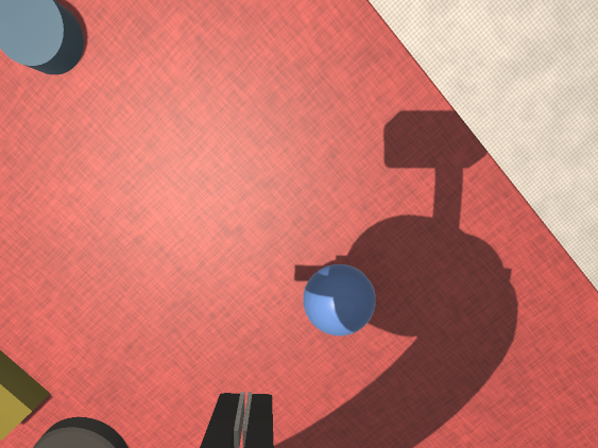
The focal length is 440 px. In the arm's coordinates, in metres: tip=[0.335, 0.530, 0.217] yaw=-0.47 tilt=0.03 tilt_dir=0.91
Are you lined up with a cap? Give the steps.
Cap: pixel (37, 32)
Spot straight below the gripper: (268, 250)
Offset right in the picture ~ -0.159 m
Offset up in the picture ~ 0.157 m
Picture right, in the arm's axes = (cos(yaw), sin(yaw)) = (cos(-0.47), sin(-0.47)) = (0.892, -0.453)
Picture up, in the arm's axes = (-sin(yaw), cos(yaw)) = (0.453, 0.892)
Move = offset right * picture right + offset up * picture up = -0.159 * (0.892, -0.453) + 0.157 * (0.453, 0.892) = (-0.071, 0.212) m
Goal = tip + move = (0.335, 0.530) + (-0.071, 0.212) = (0.264, 0.742) m
Length of the move = sqrt((-0.071)**2 + 0.212**2) = 0.224 m
Lined up (within 0.02 m)? 0.224 >= 0.02, so no
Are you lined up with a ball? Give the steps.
Ball: pixel (339, 299)
Spot straight below the gripper: (268, 250)
Offset right in the picture ~ 0.053 m
Offset up in the picture ~ -0.026 m
Picture right, in the arm's axes = (cos(yaw), sin(yaw)) = (cos(-0.47), sin(-0.47)) = (0.892, -0.453)
Picture up, in the arm's axes = (-sin(yaw), cos(yaw)) = (0.453, 0.892)
Move = offset right * picture right + offset up * picture up = 0.053 * (0.892, -0.453) + (-0.026) * (0.453, 0.892) = (0.035, -0.047) m
Goal = tip + move = (0.335, 0.530) + (0.035, -0.047) = (0.370, 0.483) m
Length of the move = sqrt(0.035**2 + (-0.047)**2) = 0.059 m
Lined up (within 0.02 m)? 0.059 >= 0.02, so no
